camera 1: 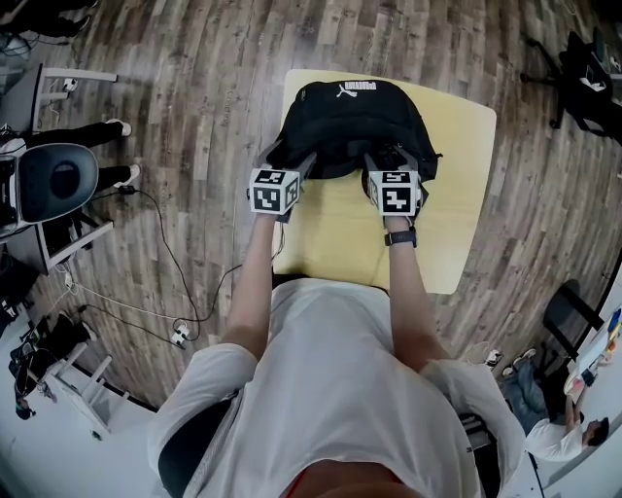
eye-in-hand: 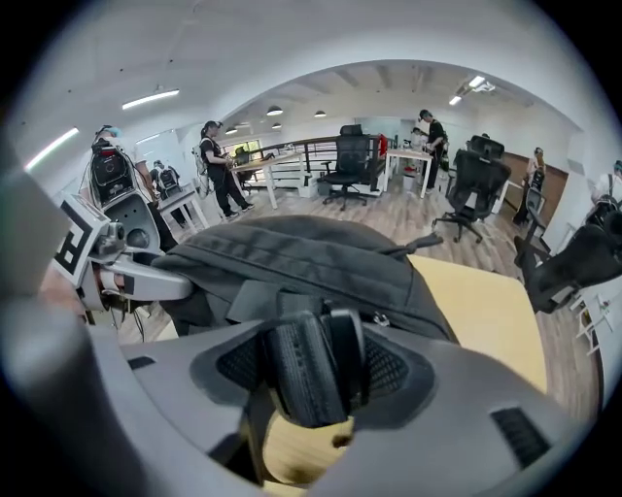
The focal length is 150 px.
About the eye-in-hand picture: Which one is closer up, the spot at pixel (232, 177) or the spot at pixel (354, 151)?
the spot at pixel (354, 151)
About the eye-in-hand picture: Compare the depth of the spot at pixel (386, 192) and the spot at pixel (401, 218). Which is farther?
the spot at pixel (386, 192)
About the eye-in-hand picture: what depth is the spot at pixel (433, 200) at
roughly 2.20 metres
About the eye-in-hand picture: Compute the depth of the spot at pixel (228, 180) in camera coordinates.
roughly 2.20 metres
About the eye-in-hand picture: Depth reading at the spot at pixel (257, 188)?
roughly 3.58 metres
